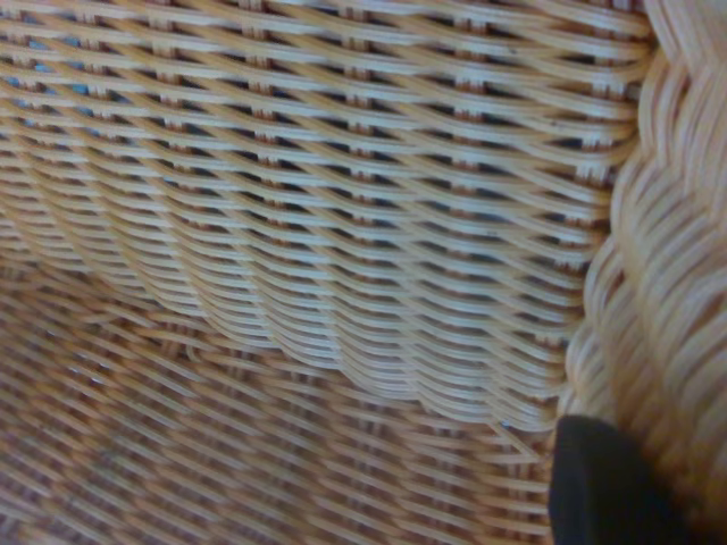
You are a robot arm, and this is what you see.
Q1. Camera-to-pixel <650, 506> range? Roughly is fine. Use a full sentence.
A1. Pixel <650, 506> lies at roughly 0.09 meters from the camera.

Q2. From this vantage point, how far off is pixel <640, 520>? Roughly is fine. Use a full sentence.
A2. From the viewpoint of this photo, pixel <640, 520> is 0.09 meters away.

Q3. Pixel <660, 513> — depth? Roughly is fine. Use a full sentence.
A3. From the lens, pixel <660, 513> is about 0.09 meters away.

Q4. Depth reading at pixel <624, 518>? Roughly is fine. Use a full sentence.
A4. Pixel <624, 518> has a depth from the camera of 0.09 meters.

